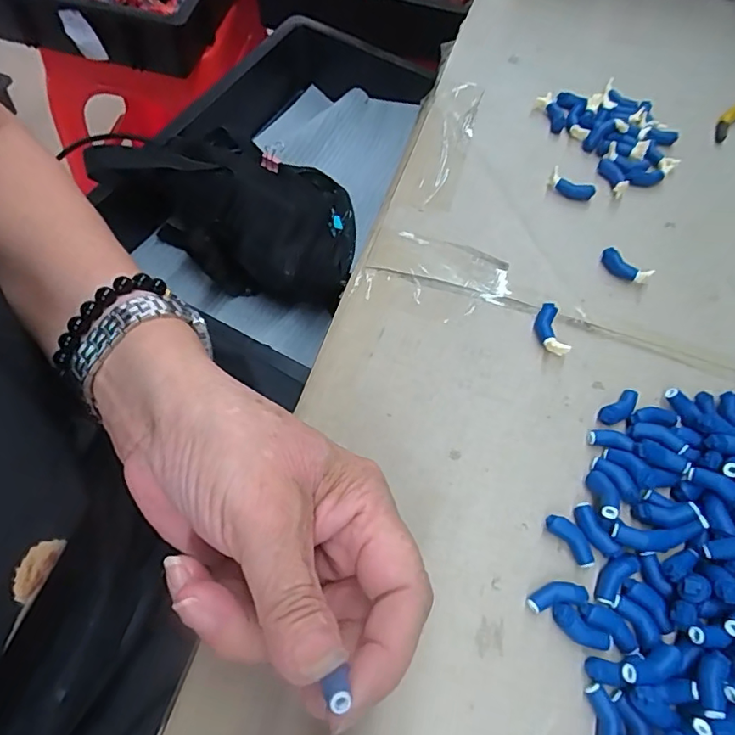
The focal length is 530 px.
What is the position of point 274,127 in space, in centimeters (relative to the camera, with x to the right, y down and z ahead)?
(-12.3, -31.8, 70.1)

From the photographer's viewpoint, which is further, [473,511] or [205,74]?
[205,74]

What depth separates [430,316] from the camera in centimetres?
28.1

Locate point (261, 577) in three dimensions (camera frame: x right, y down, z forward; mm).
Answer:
(-33, 66, 165)

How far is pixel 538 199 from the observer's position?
326 mm

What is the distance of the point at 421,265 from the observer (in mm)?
297

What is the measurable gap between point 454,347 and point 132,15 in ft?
2.15

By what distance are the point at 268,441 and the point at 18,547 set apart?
97 mm

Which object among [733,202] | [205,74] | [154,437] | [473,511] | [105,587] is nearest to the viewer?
[154,437]

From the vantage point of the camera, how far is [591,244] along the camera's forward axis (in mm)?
310

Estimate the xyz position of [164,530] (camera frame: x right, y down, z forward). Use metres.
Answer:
(-0.077, 0.061, 0.200)

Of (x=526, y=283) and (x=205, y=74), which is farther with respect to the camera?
(x=205, y=74)

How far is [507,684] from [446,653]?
1.03 inches

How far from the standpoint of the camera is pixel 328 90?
28.15 inches

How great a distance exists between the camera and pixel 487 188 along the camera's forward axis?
0.33 metres

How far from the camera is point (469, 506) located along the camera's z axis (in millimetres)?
234

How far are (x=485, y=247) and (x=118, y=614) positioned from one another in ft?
0.94

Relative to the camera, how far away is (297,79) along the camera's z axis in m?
0.72

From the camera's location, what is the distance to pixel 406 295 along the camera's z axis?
0.950 feet

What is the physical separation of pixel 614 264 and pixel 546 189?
6.8cm

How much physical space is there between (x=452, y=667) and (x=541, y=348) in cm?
15.5

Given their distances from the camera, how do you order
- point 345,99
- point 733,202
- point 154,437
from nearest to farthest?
point 154,437 < point 733,202 < point 345,99

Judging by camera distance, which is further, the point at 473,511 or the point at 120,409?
the point at 473,511
